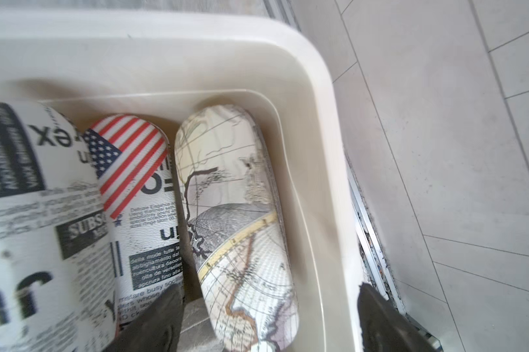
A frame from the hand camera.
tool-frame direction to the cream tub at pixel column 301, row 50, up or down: Up.
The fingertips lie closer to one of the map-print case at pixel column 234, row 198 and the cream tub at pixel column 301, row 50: the map-print case.
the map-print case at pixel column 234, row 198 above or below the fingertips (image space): Above.
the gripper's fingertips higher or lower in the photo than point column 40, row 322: Higher.
